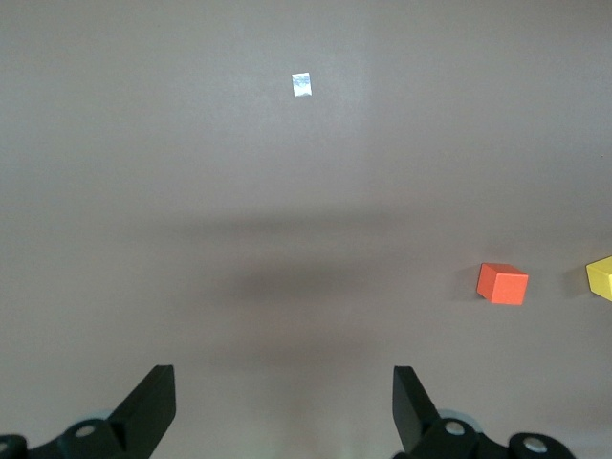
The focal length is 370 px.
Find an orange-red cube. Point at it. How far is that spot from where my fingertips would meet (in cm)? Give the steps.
Where the fingertips would meet: at (285, 373), depth ≈ 16.4 cm
Orange-red cube: at (502, 284), depth ≈ 55.1 cm
Forward = object depth - fingertip depth = 55.1 - 16.4 = 38.7 cm
Right of the fingertips ≈ 30.0 cm
Down from the fingertips ≈ 1.4 cm
Distance = √(forward² + right² + down²) = √(38.7² + 30.0² + 1.4²) = 49.0 cm
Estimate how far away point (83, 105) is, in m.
0.508
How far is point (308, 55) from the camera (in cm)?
50.8
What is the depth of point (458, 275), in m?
0.593
